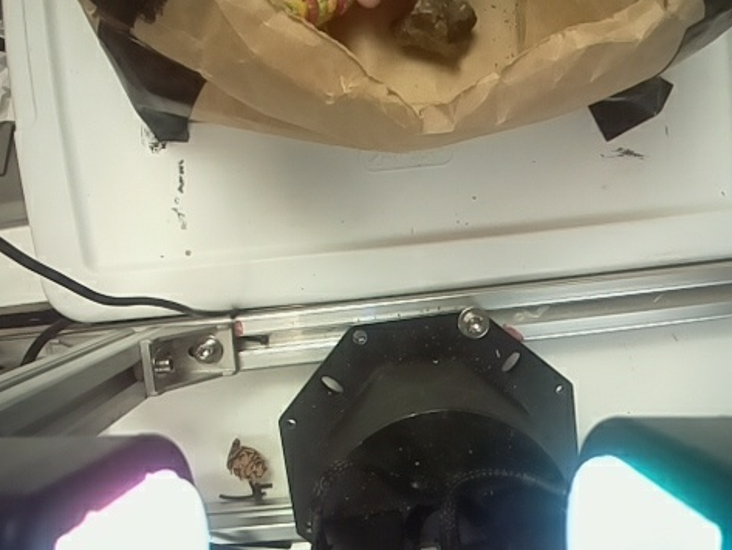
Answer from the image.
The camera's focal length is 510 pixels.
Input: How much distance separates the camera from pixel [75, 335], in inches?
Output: 11.6 in.
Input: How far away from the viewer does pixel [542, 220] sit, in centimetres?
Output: 28.3 cm.
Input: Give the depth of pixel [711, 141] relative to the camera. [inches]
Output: 10.9 in.
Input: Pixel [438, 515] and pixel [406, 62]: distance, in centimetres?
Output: 22.3 cm.
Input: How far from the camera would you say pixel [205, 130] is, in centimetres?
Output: 28.2 cm.
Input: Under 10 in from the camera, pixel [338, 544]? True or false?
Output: True.
